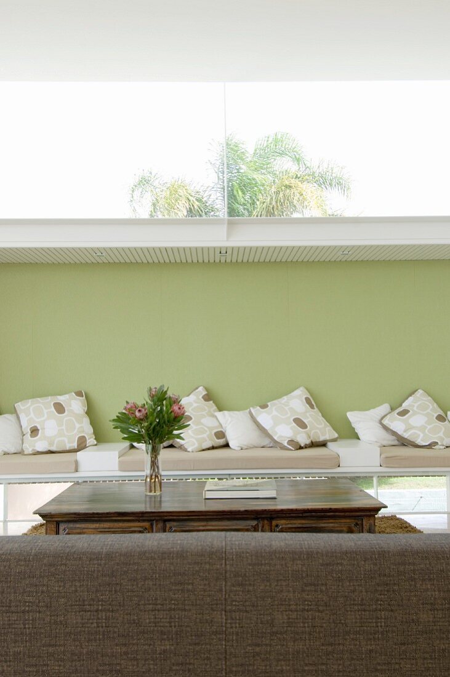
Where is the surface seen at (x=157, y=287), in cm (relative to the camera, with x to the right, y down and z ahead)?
(-67, -50, 621)

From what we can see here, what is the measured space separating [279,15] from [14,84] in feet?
7.87

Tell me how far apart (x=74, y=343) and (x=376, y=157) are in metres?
3.27

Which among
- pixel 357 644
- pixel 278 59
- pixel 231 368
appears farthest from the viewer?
pixel 231 368

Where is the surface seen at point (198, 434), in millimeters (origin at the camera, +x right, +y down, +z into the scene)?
(-232, 843, 5527)

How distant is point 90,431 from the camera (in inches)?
230

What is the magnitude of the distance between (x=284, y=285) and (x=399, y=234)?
1312 mm

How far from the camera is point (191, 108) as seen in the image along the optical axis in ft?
16.9

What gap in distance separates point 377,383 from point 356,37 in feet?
10.7

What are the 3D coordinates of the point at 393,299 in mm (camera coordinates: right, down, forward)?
(1665, -387, 6262)

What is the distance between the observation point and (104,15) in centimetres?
372

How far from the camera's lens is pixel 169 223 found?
5.27 meters

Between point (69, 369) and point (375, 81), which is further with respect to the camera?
point (69, 369)

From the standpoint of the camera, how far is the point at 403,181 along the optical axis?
17.2ft

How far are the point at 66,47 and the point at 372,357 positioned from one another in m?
3.86

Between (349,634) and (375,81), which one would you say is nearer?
(349,634)

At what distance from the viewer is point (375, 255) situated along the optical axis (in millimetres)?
5910

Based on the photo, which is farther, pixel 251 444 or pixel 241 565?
pixel 251 444

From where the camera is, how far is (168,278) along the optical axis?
6.23m

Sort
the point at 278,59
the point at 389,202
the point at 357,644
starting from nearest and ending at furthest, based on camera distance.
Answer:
the point at 357,644 < the point at 278,59 < the point at 389,202

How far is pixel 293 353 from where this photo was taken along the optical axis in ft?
20.4

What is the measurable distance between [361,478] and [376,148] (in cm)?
275

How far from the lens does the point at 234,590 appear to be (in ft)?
4.24
